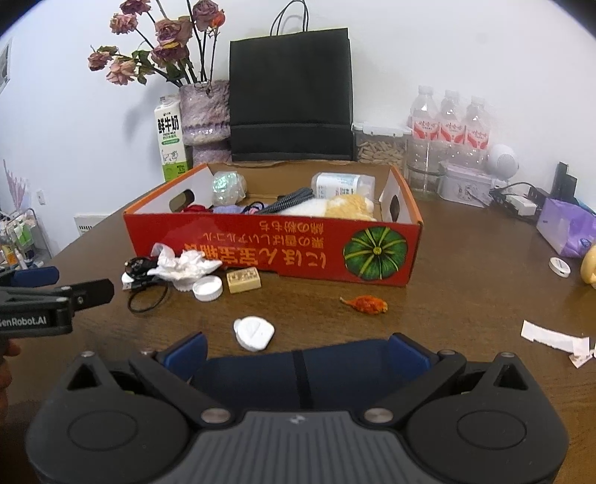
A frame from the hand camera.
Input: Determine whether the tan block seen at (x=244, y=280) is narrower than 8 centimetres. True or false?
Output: true
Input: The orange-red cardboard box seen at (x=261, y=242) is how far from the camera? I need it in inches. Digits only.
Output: 10.5
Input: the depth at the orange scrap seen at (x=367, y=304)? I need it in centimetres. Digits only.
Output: 23.7
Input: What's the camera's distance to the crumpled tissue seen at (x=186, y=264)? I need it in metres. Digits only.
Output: 0.260
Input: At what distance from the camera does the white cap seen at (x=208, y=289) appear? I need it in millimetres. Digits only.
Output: 263
